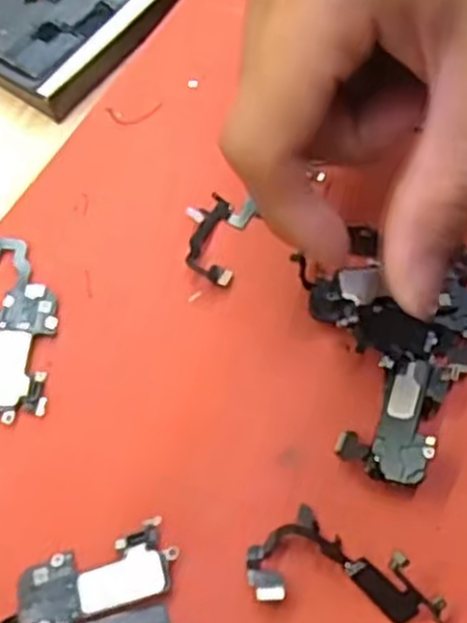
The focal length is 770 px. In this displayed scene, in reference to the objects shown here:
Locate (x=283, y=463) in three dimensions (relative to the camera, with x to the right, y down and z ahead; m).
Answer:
(0.015, 0.043, 0.226)

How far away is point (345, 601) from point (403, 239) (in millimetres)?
98

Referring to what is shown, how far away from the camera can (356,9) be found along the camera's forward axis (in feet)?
0.53

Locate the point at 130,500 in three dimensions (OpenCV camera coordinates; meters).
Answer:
(-0.028, 0.051, 0.222)

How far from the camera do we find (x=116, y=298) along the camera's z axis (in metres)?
0.25

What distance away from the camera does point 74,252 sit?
0.824ft

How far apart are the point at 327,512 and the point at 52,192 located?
0.13 m

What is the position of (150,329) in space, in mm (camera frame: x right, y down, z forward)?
(-25, 5, 243)

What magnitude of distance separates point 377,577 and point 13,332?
0.411 feet

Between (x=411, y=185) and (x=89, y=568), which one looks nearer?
(x=411, y=185)

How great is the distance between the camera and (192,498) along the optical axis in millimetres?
222

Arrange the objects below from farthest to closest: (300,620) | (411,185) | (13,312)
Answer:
(13,312)
(300,620)
(411,185)

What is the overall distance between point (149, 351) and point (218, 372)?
2.2 centimetres

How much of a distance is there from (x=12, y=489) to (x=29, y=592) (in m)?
0.03

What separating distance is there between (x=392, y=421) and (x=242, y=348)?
0.163 feet

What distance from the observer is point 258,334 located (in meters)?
0.24

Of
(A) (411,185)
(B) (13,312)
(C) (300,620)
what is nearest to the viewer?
(A) (411,185)

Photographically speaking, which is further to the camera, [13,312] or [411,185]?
[13,312]

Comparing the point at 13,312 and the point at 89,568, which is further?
the point at 13,312

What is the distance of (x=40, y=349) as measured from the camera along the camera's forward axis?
0.24m

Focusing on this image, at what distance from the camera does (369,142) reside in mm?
204

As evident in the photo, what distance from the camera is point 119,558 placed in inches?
8.49

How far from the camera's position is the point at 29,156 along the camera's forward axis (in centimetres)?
27.2
